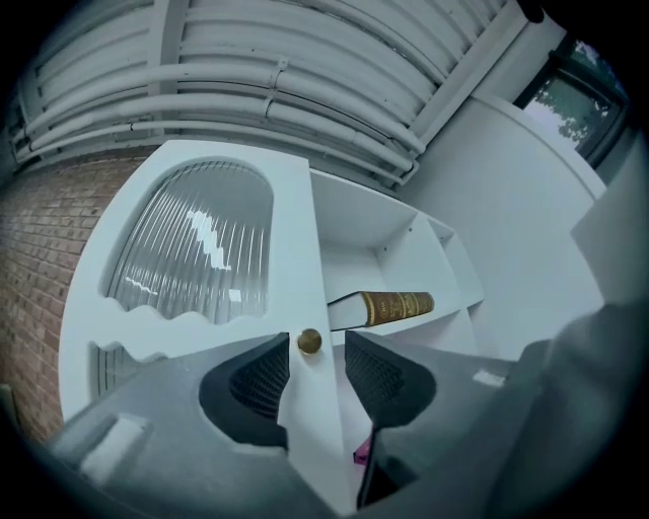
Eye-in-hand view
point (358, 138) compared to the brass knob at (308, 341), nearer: The brass knob at (308, 341).
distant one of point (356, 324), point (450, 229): Point (450, 229).
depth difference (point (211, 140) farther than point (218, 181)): 47.9 cm.
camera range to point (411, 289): 46.2 cm.
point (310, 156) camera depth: 91.7 cm.
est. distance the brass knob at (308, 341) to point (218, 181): 24.0 cm.
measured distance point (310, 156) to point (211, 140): 64.4 cm.
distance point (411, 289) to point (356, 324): 36.9 cm.
